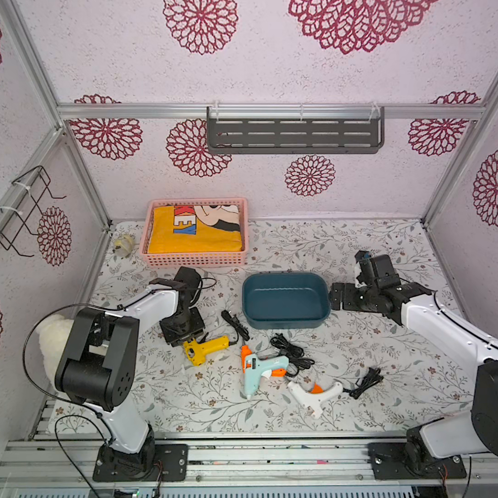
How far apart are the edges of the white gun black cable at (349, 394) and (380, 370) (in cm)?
10.7
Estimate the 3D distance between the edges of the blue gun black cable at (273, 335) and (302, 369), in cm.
11.6
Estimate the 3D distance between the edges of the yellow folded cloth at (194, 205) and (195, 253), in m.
0.195
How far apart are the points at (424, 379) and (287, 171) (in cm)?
73.2
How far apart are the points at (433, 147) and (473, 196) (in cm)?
19.5
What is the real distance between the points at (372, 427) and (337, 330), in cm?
25.5
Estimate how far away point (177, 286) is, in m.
0.700
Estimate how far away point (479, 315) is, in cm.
102.7
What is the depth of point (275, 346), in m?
0.915
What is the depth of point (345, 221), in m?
1.243
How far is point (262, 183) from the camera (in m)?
1.175
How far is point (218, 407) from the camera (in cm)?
83.7
